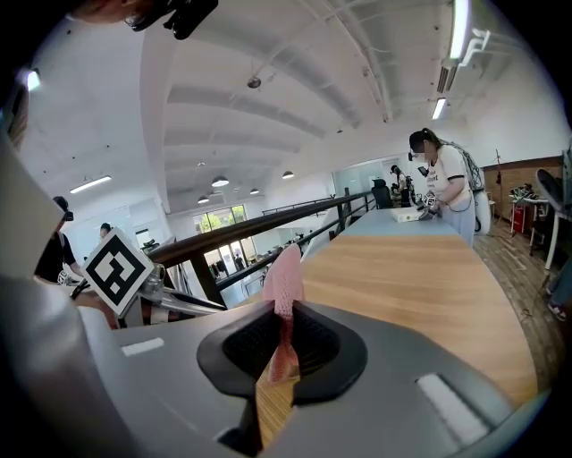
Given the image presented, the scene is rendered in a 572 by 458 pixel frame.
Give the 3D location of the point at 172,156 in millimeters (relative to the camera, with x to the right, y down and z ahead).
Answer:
(-3729, -2517, 3296)

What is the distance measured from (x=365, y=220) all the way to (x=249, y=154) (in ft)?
18.552

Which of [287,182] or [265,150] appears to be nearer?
[265,150]

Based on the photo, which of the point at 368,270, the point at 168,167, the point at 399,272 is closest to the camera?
the point at 399,272

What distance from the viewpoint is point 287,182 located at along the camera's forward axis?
700.6 cm

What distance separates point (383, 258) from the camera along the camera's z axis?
525 millimetres

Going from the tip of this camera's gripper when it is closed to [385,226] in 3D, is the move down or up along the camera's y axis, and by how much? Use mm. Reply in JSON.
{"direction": "up", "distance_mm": 101}

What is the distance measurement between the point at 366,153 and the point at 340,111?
214.2 centimetres

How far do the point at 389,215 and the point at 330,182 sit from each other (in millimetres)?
5525

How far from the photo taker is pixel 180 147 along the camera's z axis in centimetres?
307.7

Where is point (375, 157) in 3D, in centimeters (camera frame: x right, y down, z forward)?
(356.4, -297.0, 437.4)

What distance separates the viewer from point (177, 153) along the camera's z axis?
10.882ft

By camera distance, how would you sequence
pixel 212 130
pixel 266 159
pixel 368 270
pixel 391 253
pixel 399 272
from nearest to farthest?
1. pixel 399 272
2. pixel 368 270
3. pixel 391 253
4. pixel 212 130
5. pixel 266 159

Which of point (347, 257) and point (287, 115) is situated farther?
point (287, 115)

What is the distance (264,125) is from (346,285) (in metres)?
4.966

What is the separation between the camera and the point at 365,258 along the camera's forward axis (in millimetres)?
574

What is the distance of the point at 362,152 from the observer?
4.619 meters

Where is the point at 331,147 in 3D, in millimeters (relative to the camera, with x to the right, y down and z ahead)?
(2030, -3841, 5303)

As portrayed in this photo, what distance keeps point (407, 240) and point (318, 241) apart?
3240mm

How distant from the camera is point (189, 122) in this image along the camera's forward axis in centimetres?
241.9

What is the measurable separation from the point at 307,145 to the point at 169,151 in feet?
18.838

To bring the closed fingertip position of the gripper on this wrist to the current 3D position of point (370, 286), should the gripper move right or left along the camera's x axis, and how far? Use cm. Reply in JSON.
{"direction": "right", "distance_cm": 28.5}

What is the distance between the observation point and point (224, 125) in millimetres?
3116

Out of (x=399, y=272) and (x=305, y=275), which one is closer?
(x=399, y=272)

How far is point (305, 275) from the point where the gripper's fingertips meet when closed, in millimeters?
480

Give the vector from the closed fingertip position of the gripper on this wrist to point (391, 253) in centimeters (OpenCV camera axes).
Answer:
(50.6, 4.5, 43.1)

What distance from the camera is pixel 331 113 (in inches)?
136.55
